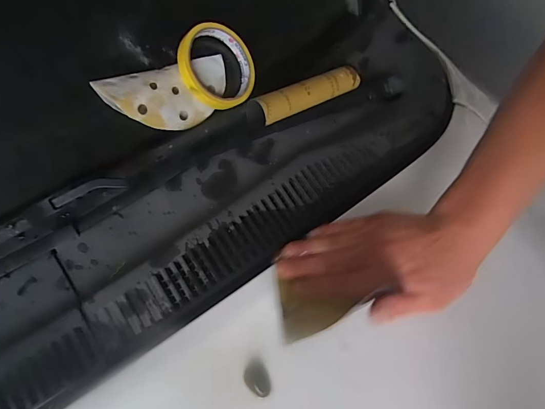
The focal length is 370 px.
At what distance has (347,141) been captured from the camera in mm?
455

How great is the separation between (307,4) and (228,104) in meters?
0.271

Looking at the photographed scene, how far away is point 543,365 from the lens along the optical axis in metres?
0.453

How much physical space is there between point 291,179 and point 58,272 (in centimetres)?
25.0

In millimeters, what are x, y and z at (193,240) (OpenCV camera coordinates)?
(-78, 35, 356)

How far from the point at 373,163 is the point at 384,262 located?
0.494ft

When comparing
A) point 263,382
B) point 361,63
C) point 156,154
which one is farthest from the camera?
point 361,63

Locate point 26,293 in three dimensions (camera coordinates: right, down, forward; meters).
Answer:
(-0.222, 0.080, 0.316)

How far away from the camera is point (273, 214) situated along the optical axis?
0.391m

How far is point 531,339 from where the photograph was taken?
0.466 meters

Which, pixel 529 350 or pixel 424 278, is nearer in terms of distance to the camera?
pixel 424 278

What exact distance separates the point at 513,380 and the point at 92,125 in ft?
1.811

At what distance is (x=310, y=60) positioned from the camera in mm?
500

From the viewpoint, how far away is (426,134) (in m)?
0.491

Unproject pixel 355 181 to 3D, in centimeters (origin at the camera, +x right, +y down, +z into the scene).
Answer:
(9.4, -2.6, 43.2)

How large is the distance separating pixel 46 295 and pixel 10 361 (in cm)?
5.7

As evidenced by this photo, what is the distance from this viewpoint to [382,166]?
45.0 cm

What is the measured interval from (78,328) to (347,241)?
0.257m

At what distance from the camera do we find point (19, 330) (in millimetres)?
303

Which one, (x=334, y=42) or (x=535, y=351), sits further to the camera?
(x=334, y=42)

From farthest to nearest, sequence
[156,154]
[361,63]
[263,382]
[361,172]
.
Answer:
[361,63]
[361,172]
[156,154]
[263,382]

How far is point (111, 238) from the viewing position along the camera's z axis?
0.349 metres
